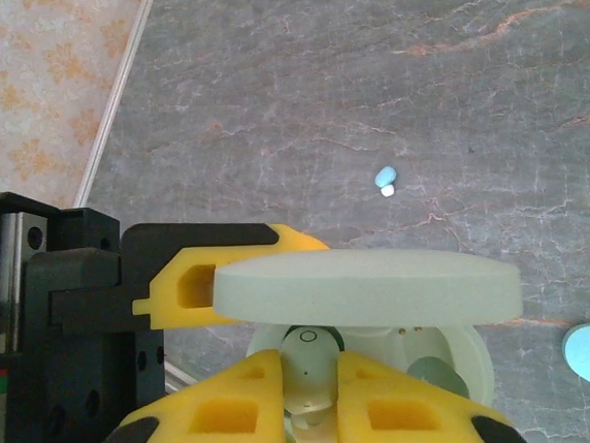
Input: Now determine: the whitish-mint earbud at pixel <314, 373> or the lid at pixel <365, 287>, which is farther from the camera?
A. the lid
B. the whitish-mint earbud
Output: B
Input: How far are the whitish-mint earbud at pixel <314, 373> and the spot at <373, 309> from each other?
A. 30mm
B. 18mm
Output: A
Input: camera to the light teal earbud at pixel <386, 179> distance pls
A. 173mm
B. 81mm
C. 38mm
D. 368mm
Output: D
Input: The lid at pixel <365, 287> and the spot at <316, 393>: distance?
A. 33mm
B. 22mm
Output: A
